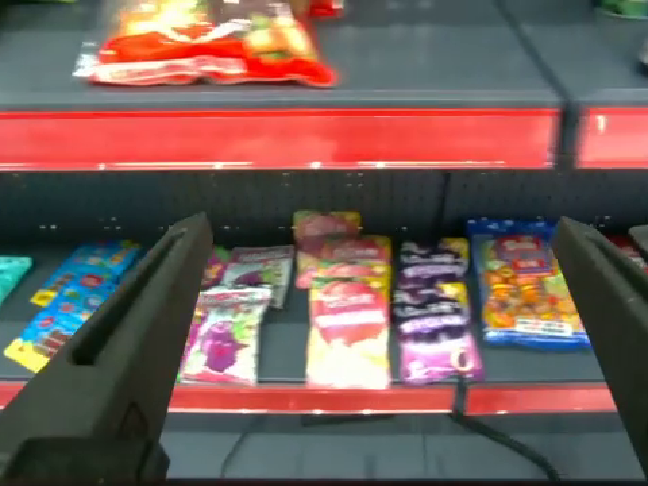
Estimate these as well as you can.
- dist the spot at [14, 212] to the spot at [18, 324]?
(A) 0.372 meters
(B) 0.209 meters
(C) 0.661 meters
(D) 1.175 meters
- (B)
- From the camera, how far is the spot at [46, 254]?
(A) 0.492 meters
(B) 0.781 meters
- (B)
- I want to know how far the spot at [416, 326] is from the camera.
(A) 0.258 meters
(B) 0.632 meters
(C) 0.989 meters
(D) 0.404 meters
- (B)
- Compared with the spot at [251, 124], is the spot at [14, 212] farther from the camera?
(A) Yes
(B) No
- (A)
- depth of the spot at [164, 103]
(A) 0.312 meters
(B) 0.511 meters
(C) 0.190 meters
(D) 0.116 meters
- (A)
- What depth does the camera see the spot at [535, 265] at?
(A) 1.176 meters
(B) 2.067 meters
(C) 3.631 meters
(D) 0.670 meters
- (D)
